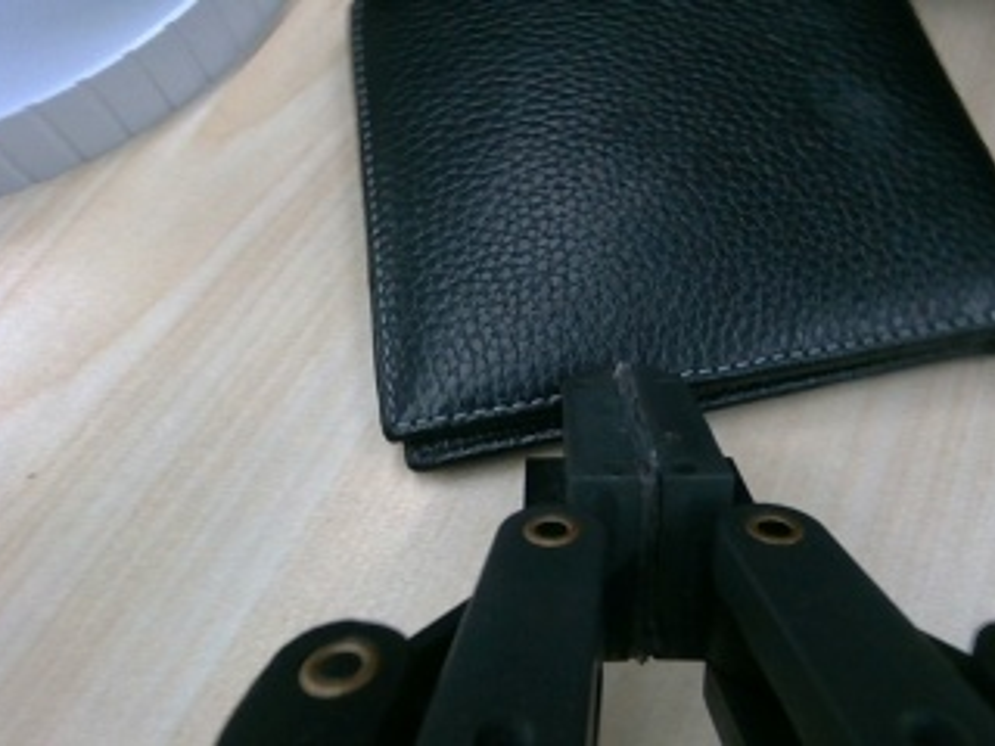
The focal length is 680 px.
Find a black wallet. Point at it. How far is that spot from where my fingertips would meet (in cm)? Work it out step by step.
Where the fingertips would meet: pixel (623, 417), depth ≈ 11.4 cm
Black wallet: pixel (688, 194), depth ≈ 12.3 cm
Ahead = object depth - fingertip depth = 12.3 - 11.4 = 0.9 cm
Right of the fingertips ≈ 1.3 cm
Down from the fingertips ≈ -4.0 cm
Straight-line distance = sqrt(ahead^2 + right^2 + down^2) = sqrt(0.9^2 + 1.3^2 + (-4.0)^2) = 4.3 cm
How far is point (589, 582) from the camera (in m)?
0.06
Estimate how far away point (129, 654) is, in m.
0.10
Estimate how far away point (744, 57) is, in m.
0.13
